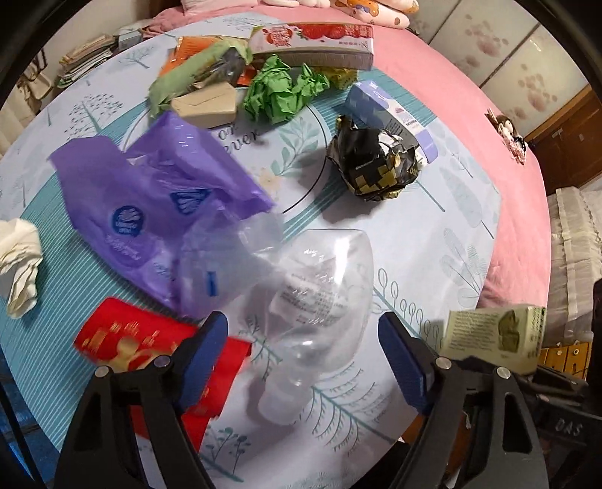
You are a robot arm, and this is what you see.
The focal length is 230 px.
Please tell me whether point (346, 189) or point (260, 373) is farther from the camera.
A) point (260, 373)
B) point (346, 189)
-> B
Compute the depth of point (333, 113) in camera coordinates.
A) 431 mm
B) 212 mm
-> B
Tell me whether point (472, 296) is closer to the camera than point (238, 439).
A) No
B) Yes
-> A
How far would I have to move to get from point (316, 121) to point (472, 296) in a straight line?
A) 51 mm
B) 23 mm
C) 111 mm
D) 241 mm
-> D
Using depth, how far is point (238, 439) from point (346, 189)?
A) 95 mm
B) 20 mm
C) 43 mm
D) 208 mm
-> D
